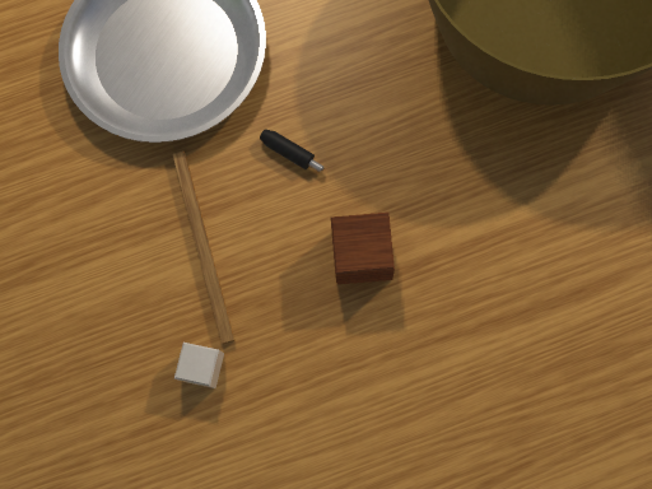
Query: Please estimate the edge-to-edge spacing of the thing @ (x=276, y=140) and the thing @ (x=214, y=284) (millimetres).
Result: 54
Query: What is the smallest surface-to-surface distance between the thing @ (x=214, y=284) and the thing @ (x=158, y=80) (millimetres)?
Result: 9
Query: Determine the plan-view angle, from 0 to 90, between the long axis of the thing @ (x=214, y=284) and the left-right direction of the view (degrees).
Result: 74
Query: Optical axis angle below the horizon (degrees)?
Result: 76
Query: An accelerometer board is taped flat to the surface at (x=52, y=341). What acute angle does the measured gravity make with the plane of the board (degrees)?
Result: 90
